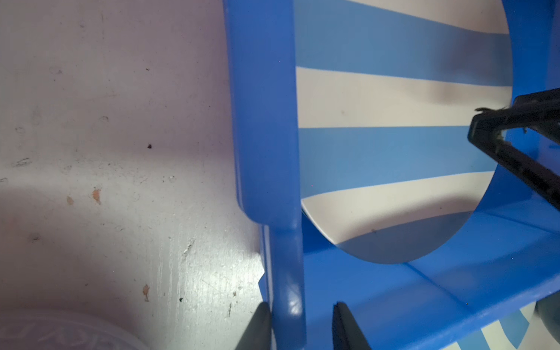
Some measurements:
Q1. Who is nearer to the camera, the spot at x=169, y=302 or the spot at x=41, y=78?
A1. the spot at x=41, y=78

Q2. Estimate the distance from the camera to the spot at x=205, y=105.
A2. around 16.3 centimetres

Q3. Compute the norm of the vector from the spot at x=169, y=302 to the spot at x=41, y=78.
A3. around 13.8 centimetres

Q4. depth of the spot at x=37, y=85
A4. around 13.9 centimetres

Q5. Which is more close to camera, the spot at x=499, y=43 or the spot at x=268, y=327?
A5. the spot at x=268, y=327

